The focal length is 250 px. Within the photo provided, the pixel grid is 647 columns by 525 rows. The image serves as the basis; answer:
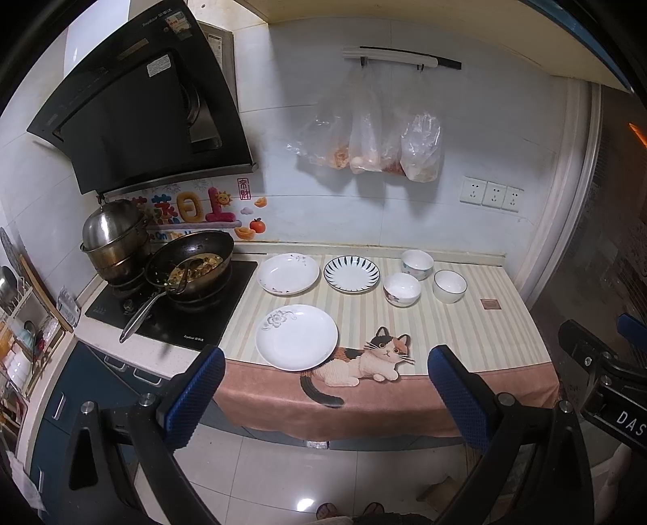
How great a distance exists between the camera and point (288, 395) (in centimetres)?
50.1

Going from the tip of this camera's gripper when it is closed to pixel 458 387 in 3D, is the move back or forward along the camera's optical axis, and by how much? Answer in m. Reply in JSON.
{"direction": "back", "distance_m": 0.048}

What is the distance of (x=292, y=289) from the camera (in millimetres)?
769

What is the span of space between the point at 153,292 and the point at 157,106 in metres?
0.64

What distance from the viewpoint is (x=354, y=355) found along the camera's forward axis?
0.59m

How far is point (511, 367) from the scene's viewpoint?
0.51 metres

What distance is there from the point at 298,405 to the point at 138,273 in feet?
2.48

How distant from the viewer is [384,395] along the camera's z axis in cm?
49.6

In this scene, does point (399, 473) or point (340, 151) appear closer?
point (340, 151)

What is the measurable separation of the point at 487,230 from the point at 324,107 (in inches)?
27.74

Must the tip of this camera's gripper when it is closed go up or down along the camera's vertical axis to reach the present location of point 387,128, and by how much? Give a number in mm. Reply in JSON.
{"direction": "up", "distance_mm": 422}

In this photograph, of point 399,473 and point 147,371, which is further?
point 399,473

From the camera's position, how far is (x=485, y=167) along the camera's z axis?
2.059 ft

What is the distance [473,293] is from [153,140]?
3.499 ft

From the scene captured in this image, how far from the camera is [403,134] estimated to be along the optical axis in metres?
0.53

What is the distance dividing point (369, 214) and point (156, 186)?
2.583ft

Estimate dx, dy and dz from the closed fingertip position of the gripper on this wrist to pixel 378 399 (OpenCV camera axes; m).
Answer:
(0.119, 0.241, 0.361)

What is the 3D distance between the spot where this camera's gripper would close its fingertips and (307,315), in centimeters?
55.9

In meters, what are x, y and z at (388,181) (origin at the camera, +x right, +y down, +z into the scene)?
(0.198, -0.290, 0.716)

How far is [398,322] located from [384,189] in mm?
411

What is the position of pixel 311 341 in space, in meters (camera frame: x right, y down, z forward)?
(-0.033, 0.171, 0.615)

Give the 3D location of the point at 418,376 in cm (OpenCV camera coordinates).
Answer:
(22.4, 24.4, 52.8)

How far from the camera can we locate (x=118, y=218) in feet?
2.10

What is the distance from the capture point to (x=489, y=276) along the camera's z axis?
803 mm

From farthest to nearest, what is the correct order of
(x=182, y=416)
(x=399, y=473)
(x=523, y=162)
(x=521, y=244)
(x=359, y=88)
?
(x=399, y=473) → (x=521, y=244) → (x=523, y=162) → (x=359, y=88) → (x=182, y=416)

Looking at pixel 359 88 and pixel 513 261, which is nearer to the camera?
pixel 359 88

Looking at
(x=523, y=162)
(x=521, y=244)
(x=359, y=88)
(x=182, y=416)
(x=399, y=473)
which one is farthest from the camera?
(x=399, y=473)
